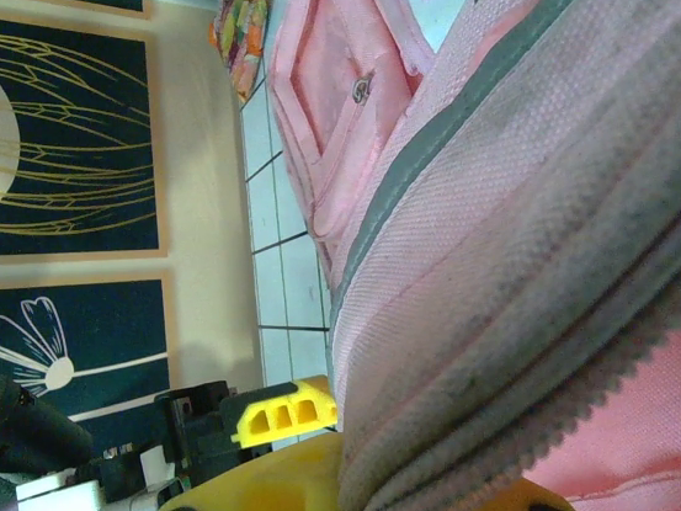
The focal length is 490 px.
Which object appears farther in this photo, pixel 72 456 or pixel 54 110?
pixel 54 110

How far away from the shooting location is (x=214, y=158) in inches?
29.37

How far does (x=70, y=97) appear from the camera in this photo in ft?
2.196

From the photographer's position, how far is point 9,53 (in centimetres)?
64.2

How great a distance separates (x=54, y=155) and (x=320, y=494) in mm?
717

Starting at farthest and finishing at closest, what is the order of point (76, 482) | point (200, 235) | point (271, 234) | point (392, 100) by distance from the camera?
point (200, 235), point (271, 234), point (76, 482), point (392, 100)

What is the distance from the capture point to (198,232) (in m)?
0.724

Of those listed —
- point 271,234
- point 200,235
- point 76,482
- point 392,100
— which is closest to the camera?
point 392,100

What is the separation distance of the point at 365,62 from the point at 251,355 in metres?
0.564

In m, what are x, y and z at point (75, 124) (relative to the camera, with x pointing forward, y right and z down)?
(0.668, -0.360, -0.177)

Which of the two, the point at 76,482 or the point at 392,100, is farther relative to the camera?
the point at 76,482

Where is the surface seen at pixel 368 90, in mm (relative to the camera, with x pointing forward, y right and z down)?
(219, 13, -73)

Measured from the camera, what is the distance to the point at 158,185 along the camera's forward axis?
707 mm

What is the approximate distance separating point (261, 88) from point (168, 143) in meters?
0.198

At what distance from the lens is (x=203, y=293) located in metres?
0.718

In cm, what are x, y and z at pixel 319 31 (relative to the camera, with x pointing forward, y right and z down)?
(28.0, -1.2, -12.7)

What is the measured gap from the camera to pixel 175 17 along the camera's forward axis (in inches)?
29.44

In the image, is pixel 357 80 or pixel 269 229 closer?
pixel 357 80

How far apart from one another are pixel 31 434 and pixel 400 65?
0.807 ft

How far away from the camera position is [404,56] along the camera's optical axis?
7.90 inches

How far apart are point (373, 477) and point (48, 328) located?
67.8cm

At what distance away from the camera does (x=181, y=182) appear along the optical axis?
722 millimetres

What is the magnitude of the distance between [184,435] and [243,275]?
48.4 cm
